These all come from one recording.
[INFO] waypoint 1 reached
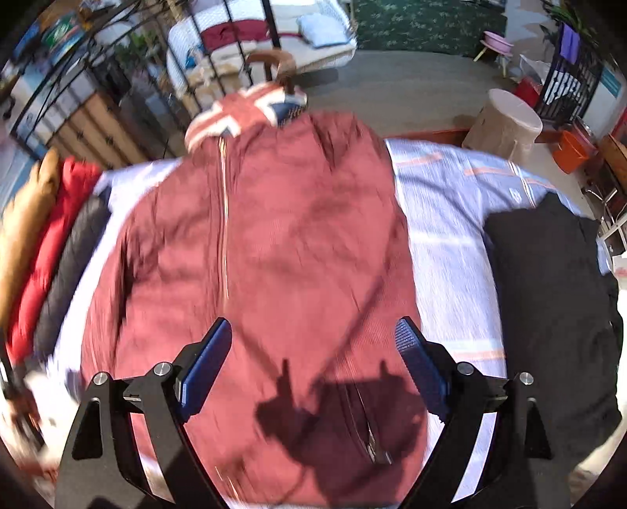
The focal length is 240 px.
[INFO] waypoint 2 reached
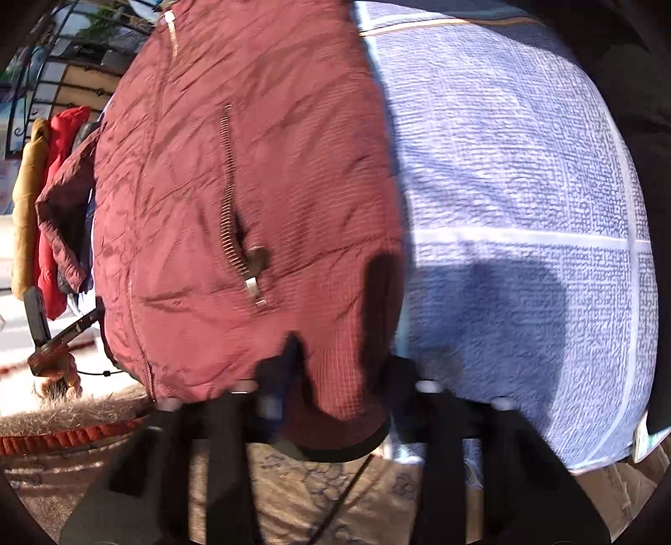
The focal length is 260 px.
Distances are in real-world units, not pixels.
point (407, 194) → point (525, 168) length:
2.7 in
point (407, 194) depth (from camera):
4.9 in
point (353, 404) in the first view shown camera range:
8.9 in
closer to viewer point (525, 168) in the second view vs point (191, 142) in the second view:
Point (525, 168) in the second view
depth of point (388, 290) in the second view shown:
4.1 in
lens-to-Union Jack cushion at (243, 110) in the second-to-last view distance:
23.4 in
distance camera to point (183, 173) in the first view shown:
16.1 in
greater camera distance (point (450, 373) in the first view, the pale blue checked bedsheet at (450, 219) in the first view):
The pale blue checked bedsheet at (450, 219) in the first view
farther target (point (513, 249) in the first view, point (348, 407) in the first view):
Point (513, 249) in the first view
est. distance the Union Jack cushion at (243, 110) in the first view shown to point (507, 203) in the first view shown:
27.3 in
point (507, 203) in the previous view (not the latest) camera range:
12.5 in
